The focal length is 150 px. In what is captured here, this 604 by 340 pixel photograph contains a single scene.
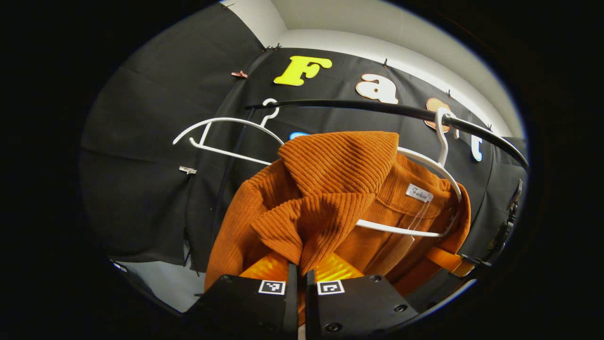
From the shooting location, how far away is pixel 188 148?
2.234 ft

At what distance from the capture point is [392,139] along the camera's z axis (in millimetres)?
112

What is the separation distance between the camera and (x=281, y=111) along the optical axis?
0.69 meters

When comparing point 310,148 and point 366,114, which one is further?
point 366,114

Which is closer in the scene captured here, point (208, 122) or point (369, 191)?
point (369, 191)

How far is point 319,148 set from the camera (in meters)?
0.11

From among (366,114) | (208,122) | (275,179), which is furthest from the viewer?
(366,114)

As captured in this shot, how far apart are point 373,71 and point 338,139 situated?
0.91 metres

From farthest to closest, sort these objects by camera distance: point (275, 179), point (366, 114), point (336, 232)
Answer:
point (366, 114) → point (275, 179) → point (336, 232)

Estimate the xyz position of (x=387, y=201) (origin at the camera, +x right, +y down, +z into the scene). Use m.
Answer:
(0.094, 0.037, 0.143)

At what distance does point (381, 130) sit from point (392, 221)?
606 millimetres

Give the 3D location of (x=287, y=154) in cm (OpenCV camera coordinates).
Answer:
(-1.1, -1.4, 11.1)

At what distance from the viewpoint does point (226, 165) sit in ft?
2.51

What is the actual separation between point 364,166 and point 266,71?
3.300ft

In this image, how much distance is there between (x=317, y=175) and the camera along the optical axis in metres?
0.11

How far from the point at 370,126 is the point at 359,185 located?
64.8 centimetres

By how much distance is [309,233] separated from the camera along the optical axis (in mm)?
107

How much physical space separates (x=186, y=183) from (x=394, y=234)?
1021mm

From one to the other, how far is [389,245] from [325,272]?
13.6cm

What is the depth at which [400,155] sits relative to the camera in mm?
143

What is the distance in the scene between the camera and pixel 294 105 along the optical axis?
0.30 m

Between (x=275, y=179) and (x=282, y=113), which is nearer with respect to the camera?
(x=275, y=179)

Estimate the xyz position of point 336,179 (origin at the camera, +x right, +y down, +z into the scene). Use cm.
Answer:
(2.5, 0.6, 10.4)
